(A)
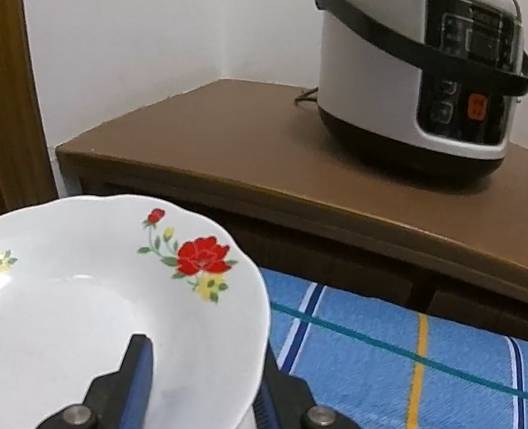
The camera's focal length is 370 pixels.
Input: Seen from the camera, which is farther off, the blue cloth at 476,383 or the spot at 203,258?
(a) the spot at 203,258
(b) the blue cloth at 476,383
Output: (b) the blue cloth at 476,383
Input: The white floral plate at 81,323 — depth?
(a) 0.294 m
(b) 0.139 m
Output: (b) 0.139 m
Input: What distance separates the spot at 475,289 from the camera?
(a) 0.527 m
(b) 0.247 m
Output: (b) 0.247 m
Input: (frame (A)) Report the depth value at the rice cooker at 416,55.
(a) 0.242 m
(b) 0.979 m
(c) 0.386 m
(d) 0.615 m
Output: (a) 0.242 m
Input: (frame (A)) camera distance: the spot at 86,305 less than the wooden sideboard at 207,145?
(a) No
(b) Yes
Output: (b) Yes
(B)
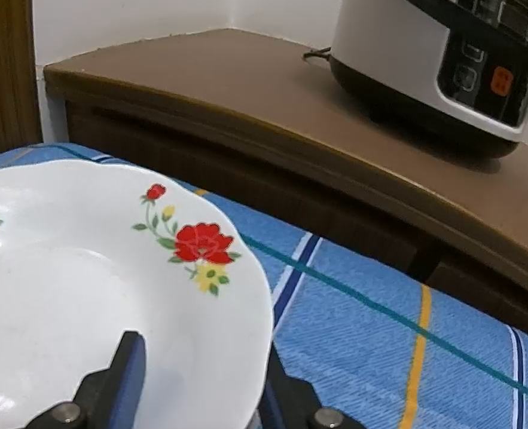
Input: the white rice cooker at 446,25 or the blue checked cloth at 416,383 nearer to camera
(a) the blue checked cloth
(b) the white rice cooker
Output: (a) the blue checked cloth
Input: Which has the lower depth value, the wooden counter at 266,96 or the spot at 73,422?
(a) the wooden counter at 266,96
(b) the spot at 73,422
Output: (b) the spot at 73,422
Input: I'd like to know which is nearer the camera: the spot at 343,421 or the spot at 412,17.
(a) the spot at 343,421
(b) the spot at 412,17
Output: (a) the spot at 343,421
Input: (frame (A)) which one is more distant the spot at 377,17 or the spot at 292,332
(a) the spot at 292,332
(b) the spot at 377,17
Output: (b) the spot at 377,17
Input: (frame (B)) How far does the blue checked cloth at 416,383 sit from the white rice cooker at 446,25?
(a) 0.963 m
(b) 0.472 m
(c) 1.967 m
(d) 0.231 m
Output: (d) 0.231 m
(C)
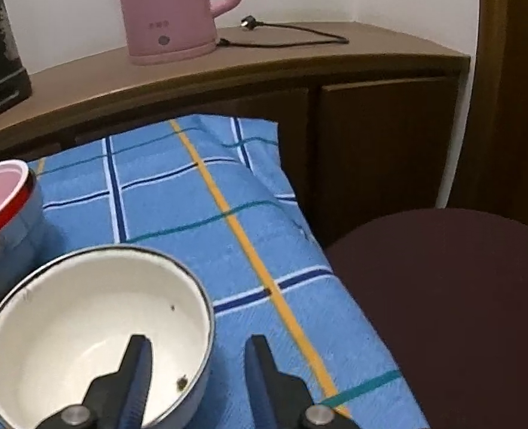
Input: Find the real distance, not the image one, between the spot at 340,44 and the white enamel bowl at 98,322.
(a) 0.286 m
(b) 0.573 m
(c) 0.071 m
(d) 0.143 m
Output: (b) 0.573 m
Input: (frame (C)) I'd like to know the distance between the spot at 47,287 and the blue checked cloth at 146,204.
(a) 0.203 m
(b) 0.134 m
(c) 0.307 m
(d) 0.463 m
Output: (b) 0.134 m
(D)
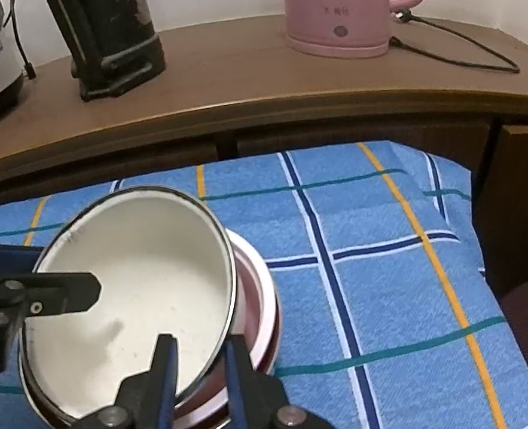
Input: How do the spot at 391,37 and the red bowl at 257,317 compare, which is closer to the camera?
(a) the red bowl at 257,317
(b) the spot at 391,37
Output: (a) the red bowl at 257,317
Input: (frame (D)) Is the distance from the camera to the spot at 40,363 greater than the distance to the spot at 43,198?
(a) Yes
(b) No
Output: (b) No
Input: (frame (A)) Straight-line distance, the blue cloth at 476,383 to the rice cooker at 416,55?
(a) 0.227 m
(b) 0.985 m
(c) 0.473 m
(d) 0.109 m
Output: (a) 0.227 m
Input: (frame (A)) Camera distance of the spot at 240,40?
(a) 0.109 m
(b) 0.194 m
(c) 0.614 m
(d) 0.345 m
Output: (c) 0.614 m
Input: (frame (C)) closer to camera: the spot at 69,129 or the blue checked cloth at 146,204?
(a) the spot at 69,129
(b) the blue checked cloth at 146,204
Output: (b) the blue checked cloth at 146,204
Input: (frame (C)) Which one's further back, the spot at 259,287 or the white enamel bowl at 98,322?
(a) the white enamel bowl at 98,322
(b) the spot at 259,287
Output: (b) the spot at 259,287
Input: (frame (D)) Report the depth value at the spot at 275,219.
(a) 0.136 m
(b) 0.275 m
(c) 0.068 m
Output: (b) 0.275 m
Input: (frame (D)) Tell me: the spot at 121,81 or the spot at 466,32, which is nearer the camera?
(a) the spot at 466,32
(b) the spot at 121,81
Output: (b) the spot at 121,81
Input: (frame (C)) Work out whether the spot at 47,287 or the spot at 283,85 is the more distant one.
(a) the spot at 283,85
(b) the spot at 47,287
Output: (a) the spot at 283,85
